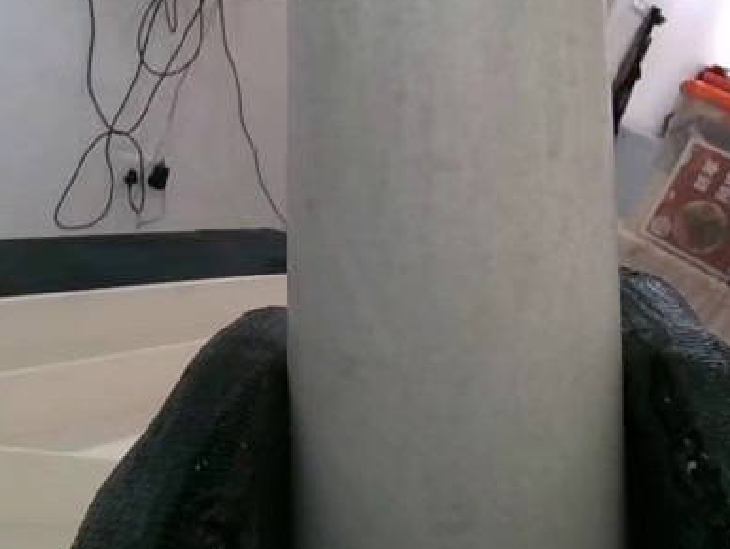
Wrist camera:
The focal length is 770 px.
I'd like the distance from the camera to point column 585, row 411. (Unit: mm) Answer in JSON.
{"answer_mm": 70}

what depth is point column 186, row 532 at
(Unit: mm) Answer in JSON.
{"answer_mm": 62}

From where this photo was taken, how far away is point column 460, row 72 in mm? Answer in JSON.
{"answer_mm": 67}

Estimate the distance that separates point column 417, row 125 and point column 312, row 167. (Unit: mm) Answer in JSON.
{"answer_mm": 11}

